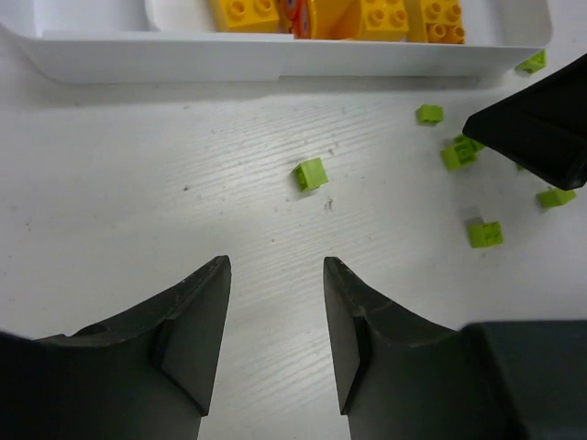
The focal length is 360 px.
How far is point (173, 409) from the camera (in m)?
0.08
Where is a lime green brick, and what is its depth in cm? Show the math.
Location: (310, 174)
Edges: (305, 162), (315, 188)
Span in pixels = sqrt((315 - 305)^2 + (188 - 162)^2) = 28 px
Real span ≈ 1.7 cm
Distance from the camera = focal length * real span / span in pixels = 360 * 1.7 / 28 = 21.9 cm
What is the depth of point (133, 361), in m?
0.06
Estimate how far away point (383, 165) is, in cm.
24.0
